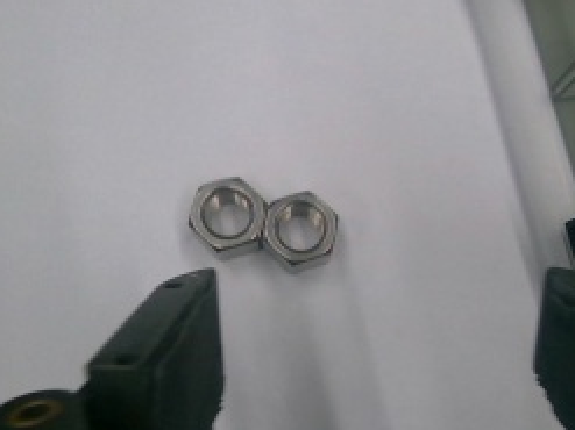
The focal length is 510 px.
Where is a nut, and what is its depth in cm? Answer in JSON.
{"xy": [226, 217], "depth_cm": 15.6}
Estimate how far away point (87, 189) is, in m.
0.154
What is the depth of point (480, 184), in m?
0.167
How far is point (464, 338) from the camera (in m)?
0.157
